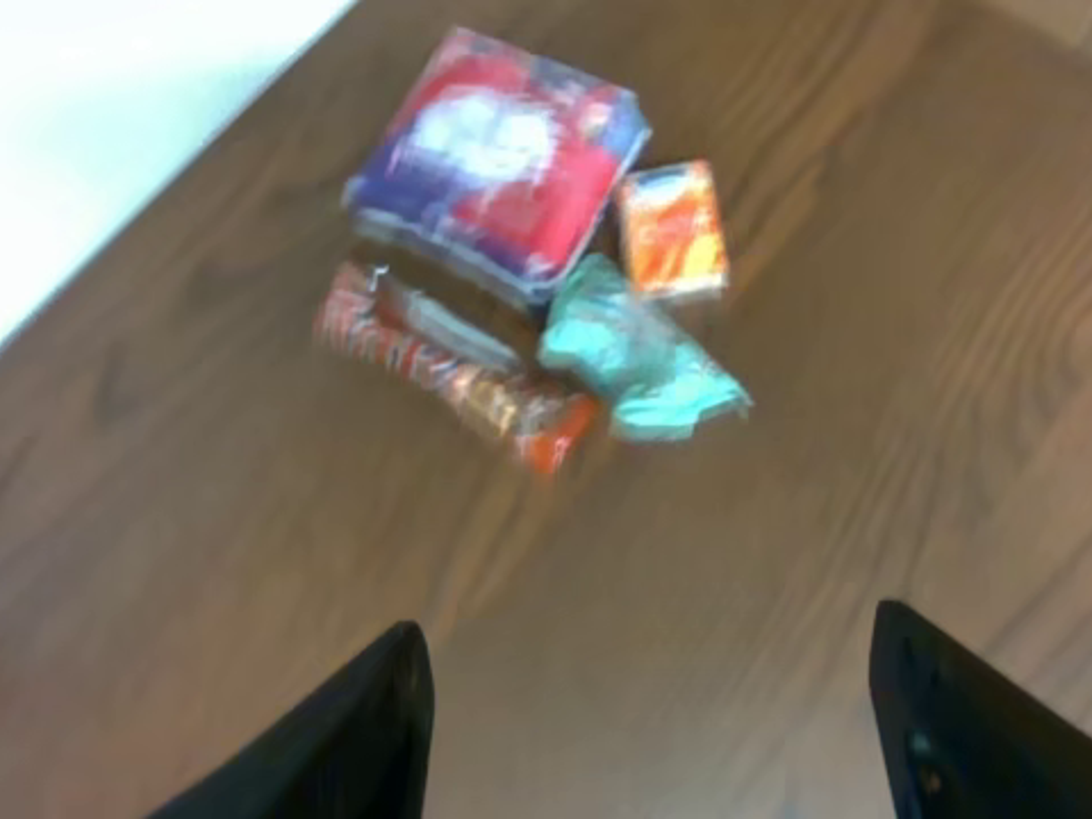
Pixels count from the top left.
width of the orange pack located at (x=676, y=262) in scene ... 5.5 centimetres
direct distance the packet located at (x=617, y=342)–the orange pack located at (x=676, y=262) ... 6.1 centimetres
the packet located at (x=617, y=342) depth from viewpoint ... 39.4 centimetres
